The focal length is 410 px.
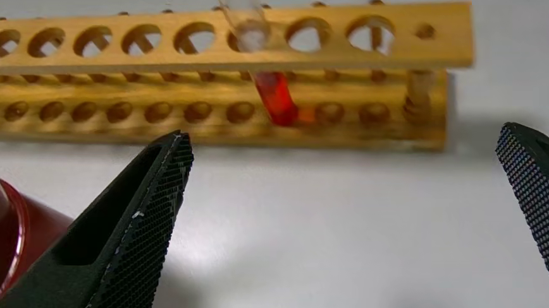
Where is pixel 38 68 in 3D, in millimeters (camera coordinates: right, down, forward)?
(-127, -46, 234)

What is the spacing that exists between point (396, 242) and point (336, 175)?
55 mm

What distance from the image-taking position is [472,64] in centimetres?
17.3

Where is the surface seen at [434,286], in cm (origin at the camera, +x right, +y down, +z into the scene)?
(8.5, 7.0, 21.0)

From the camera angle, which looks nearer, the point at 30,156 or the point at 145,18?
the point at 145,18

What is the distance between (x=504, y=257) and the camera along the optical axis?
0.21 m

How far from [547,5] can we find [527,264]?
0.19m

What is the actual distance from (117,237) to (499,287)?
194 millimetres

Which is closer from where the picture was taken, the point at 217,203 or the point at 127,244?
the point at 127,244

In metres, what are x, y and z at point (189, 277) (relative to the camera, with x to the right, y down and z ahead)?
(-0.049, 0.073, 0.247)

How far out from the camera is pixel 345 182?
0.822 feet

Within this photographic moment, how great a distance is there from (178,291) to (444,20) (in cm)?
20.4

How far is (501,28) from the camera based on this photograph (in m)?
0.28

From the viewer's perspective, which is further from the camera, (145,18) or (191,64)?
(145,18)

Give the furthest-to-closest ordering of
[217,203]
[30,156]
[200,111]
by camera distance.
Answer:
1. [30,156]
2. [200,111]
3. [217,203]

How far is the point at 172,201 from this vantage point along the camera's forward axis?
11.3cm

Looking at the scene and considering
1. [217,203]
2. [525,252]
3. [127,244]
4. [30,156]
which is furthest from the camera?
[30,156]

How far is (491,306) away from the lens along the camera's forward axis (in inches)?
7.81

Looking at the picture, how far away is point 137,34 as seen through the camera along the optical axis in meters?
0.23

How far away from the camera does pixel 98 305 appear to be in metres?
0.08

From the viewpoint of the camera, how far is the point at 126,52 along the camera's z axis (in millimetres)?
225

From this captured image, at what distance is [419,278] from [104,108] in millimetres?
241

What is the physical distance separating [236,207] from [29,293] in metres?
0.18
